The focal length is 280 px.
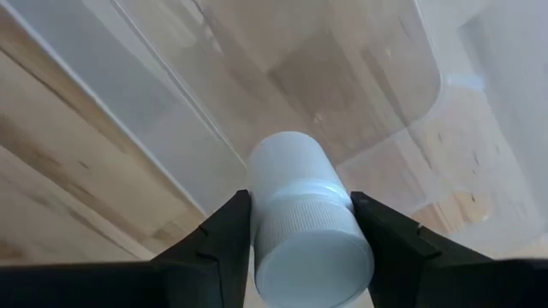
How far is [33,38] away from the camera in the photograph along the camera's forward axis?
0.415ft

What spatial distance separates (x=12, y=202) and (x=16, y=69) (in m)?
0.08

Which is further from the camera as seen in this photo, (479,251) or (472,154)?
(479,251)

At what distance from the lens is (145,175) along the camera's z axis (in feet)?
0.52

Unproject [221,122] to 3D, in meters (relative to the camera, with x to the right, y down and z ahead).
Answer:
(-0.032, -0.017, 0.150)

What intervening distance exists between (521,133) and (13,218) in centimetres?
31.4

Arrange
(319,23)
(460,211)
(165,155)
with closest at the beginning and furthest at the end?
(319,23)
(165,155)
(460,211)

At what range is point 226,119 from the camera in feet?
0.49

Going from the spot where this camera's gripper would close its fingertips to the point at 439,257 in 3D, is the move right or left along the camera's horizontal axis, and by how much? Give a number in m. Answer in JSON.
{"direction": "right", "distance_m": 0.023}

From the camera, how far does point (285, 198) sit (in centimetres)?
8.6

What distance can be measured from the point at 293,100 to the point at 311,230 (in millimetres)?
90

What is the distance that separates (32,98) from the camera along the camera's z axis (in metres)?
0.14

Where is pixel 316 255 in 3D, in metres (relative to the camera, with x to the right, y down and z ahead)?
(0.010, 0.028, 0.074)

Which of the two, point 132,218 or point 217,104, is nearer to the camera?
point 217,104

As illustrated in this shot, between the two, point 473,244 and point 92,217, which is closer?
point 92,217

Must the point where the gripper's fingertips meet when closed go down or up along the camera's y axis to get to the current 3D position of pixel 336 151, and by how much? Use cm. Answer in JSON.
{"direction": "up", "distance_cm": 2.0}

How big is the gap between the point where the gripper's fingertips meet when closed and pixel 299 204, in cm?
2.8

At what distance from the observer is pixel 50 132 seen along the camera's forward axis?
14.5cm

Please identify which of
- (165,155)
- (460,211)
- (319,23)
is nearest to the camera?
(319,23)

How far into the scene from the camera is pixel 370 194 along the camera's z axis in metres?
0.18

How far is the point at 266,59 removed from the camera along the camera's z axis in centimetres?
13.8

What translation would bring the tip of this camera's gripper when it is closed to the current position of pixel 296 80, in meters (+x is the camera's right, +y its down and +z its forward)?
(-0.002, -0.057, 0.035)

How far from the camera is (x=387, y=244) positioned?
2.92 inches

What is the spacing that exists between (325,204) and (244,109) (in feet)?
0.27

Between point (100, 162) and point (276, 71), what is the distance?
0.364 ft

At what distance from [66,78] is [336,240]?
5.84 inches

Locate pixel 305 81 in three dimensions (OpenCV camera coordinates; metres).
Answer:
(0.013, -0.038, 0.144)
